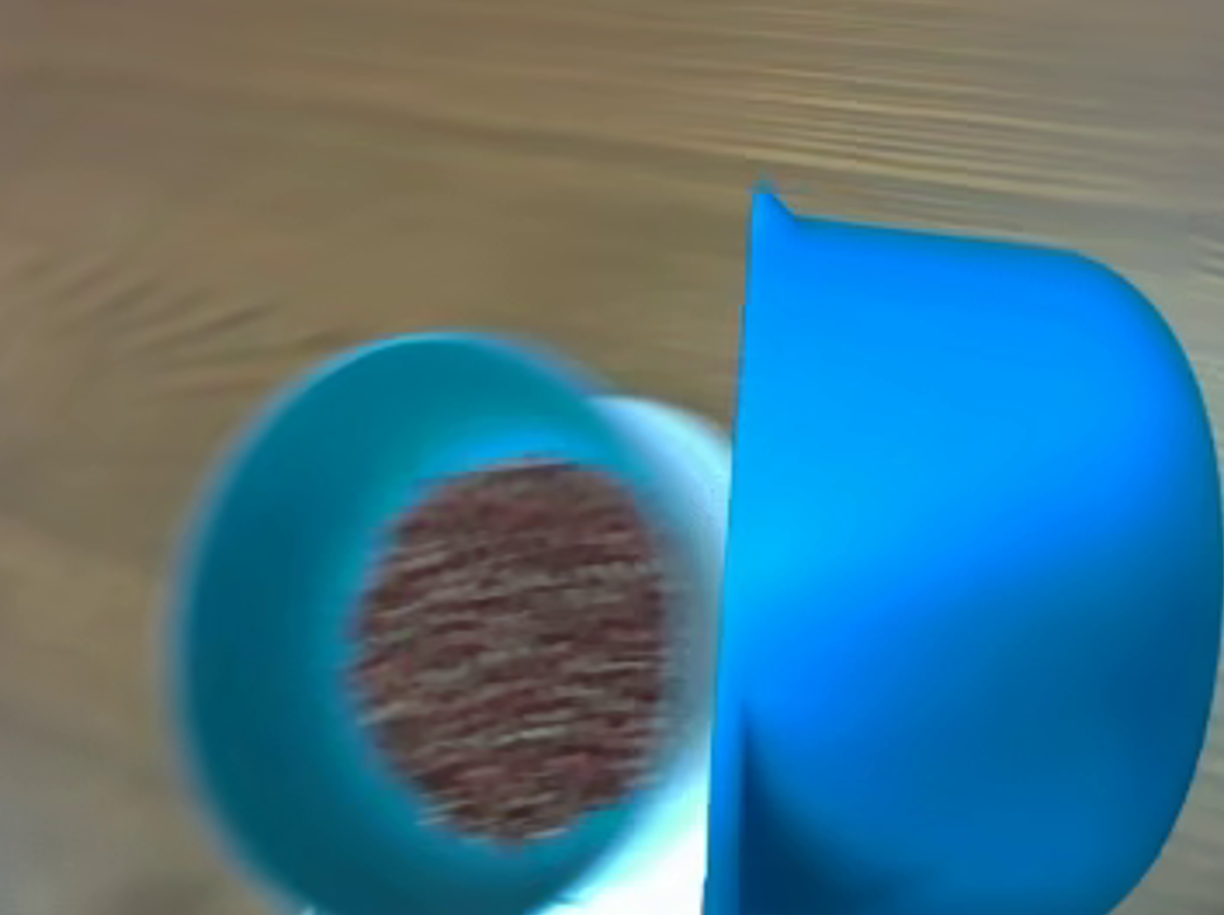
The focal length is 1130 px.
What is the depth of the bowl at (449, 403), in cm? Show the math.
Actual span ≈ 16.5 cm
Edge pixels: (199, 788), (675, 483)
Apparent span = √((675 − 199)² + (788 − 483)²) = 565 px
Depth = focal length × actual span ÷ apparent span = 1130 × 16.5 ÷ 565 = 33.0 cm
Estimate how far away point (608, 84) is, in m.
0.416
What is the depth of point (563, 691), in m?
0.341
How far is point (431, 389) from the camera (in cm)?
33.6
